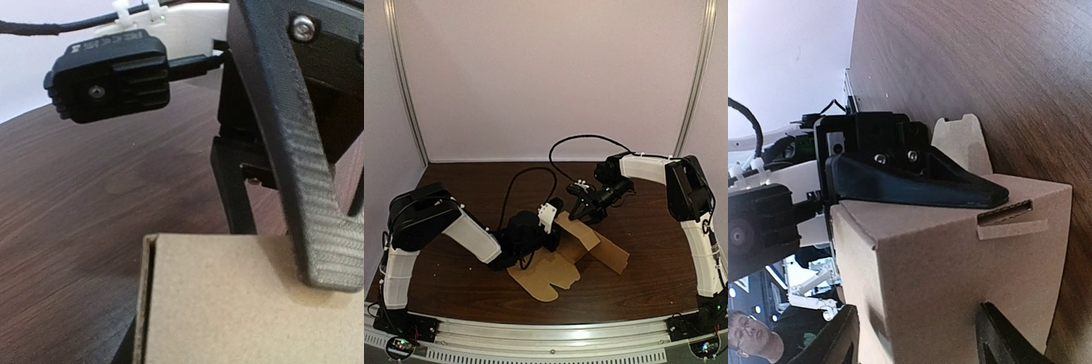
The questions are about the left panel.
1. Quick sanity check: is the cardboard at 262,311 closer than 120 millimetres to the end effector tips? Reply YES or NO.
YES
